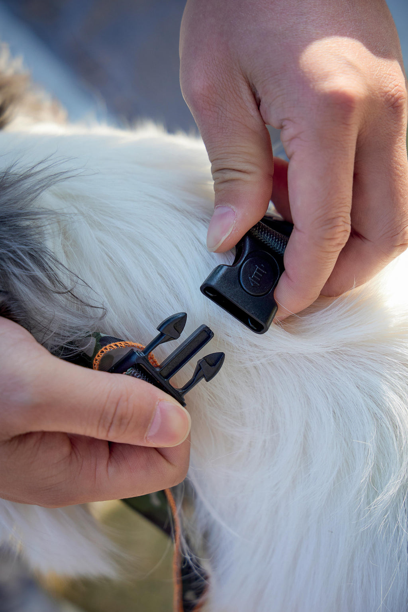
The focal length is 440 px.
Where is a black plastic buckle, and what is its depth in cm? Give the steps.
Position in the image: (251, 275)
Edges: (235, 317), (275, 217)
Apparent span = sqrt((275 - 235)**2 + (317 - 217)**2) = 108 px
True span ~ 3.6 cm
Distance = focal length * true span / apparent span = 440 * 3.6 / 108 = 14.7 cm
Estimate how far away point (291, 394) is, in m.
0.15
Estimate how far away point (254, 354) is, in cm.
15.4
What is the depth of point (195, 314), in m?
0.15
